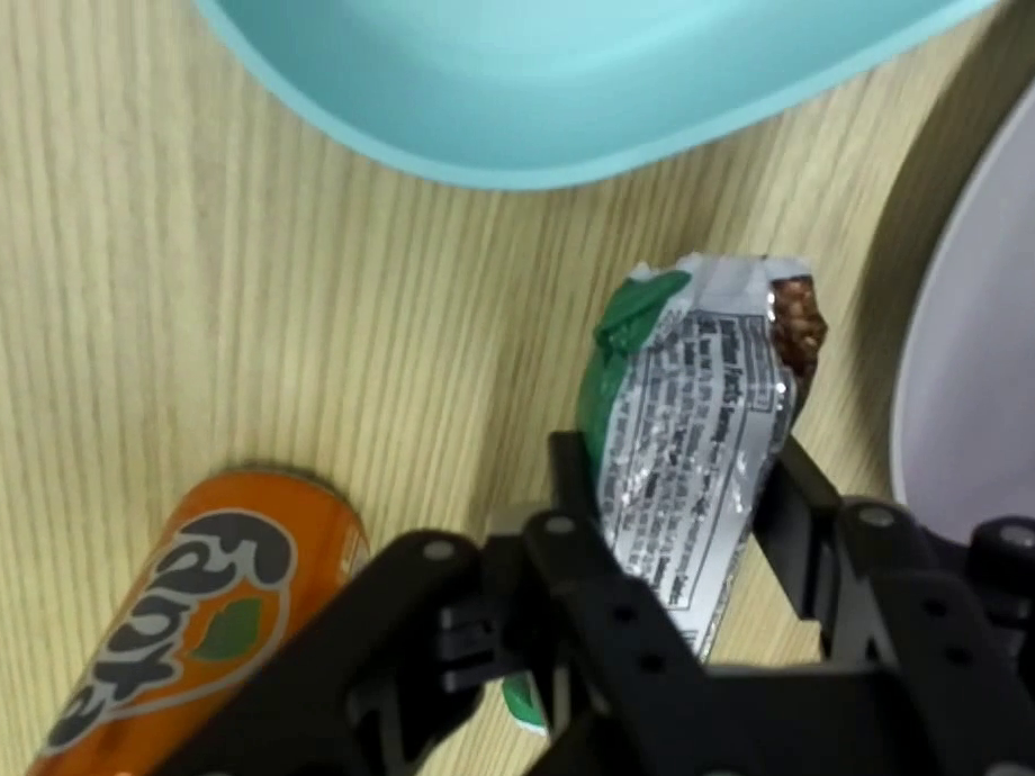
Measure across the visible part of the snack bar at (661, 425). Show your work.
Real size ≈ 3.8 cm
Opposite edges: (580, 395), (772, 467)
Apparent size = √((772 − 580)² + (467 − 395)²) = 205 px
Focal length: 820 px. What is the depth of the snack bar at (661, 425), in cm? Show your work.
Depth = focal length × real size / apparent size = 820 × 3.8 / 205 = 15.2 cm
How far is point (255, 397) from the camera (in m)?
0.22
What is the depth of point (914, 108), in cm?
18.0
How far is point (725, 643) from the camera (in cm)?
25.8
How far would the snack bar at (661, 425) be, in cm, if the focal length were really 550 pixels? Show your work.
Depth = focal length × real size / apparent size = 550 × 3.8 / 205 = 10.2 cm
